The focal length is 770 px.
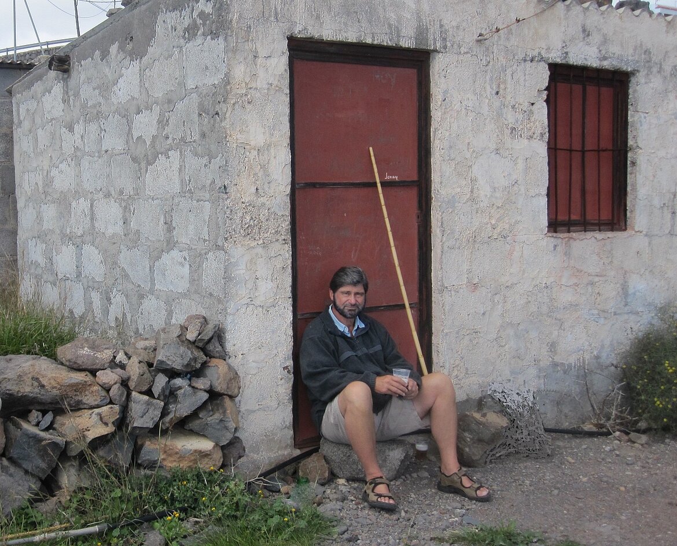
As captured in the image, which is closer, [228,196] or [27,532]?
[27,532]

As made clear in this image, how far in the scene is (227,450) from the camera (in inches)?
163

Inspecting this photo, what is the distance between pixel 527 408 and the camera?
5.01 metres

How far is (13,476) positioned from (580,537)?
2.76 metres

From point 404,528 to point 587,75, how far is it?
3673 mm

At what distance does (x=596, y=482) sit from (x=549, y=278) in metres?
1.46

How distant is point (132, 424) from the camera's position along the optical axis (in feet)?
12.5

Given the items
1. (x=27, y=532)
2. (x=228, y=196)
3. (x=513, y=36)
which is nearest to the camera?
(x=27, y=532)

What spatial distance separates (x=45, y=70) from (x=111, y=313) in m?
2.50

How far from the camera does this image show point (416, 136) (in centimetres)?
488

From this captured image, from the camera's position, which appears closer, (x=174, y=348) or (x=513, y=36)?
(x=174, y=348)

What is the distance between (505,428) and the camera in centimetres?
471

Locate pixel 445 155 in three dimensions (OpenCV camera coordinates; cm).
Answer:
(68, -75, 490)

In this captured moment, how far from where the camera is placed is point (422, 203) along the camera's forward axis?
4.91 meters

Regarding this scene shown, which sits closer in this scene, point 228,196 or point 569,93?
point 228,196

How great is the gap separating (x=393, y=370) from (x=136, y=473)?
1.41 m

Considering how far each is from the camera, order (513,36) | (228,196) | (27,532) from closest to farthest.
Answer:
1. (27,532)
2. (228,196)
3. (513,36)

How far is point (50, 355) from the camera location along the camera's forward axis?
192 inches

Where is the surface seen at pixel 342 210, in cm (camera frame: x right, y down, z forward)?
(2, -37, 461)

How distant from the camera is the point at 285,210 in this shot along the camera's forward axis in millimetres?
4273

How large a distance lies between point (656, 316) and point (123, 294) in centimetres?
404

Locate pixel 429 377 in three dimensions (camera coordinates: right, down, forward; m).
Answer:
(0.51, 0.59, 4.34)

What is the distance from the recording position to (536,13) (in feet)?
17.3
